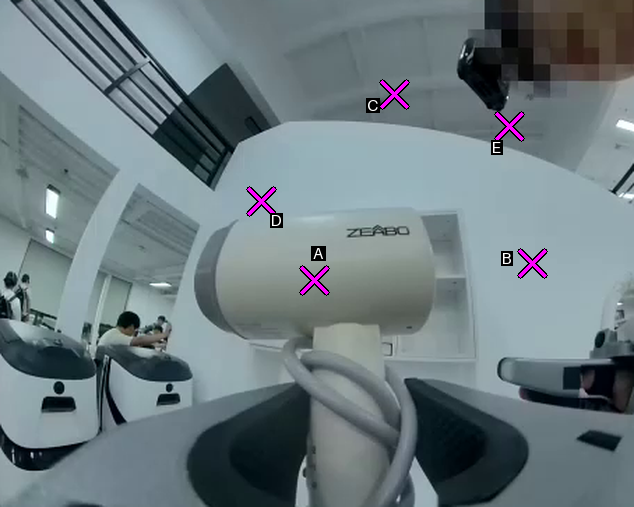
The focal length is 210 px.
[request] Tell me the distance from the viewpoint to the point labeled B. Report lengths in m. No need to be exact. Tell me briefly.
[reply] Looks like 0.7 meters.
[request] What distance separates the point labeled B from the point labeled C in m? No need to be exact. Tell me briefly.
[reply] ~4.2 meters
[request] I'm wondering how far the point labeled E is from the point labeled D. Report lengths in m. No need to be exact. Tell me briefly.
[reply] It comes to 4.9 meters.
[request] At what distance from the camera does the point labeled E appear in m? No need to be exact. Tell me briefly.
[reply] I'd estimate 2.9 meters.
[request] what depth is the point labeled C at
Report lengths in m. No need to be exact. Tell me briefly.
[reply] It's roughly 3.5 meters from the lens.
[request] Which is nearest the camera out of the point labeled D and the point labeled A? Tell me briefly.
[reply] That's the point labeled A.
